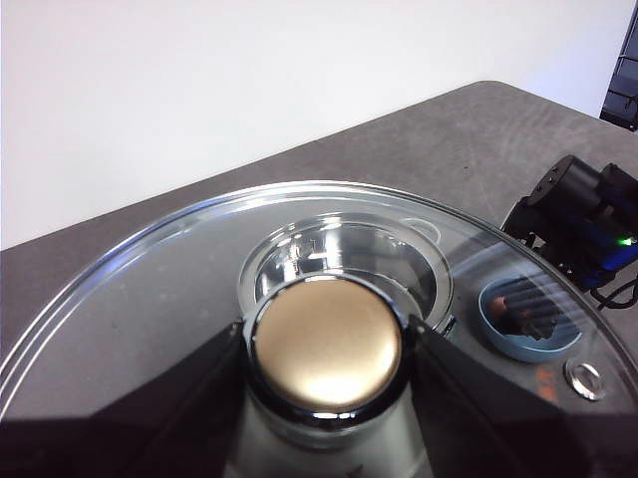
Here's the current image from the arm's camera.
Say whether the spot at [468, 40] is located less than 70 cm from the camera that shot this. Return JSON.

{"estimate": false}

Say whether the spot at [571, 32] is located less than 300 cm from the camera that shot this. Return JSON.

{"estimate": true}

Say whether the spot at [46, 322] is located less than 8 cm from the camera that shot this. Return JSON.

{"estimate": false}

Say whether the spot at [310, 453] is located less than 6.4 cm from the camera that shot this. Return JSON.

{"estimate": false}

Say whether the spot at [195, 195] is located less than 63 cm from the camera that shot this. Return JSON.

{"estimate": false}

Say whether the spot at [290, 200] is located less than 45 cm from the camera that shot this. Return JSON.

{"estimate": true}

